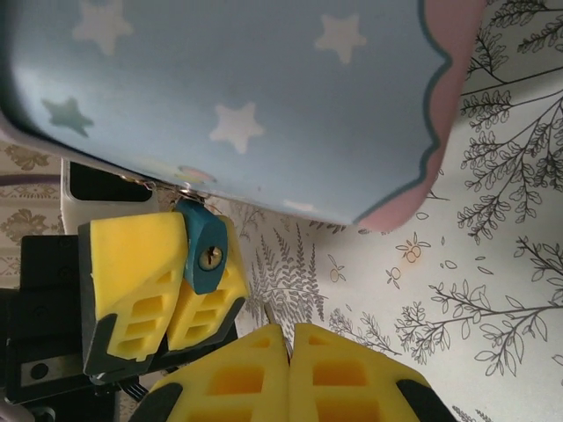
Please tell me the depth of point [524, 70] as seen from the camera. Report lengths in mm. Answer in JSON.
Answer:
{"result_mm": 108}
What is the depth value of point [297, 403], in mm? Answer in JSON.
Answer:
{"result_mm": 58}
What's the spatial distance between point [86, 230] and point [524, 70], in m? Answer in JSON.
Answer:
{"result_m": 0.156}
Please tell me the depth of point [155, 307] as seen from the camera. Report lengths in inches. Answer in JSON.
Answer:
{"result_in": 4.6}
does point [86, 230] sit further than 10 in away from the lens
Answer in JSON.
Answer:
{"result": false}
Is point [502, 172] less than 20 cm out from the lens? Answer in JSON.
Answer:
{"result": true}
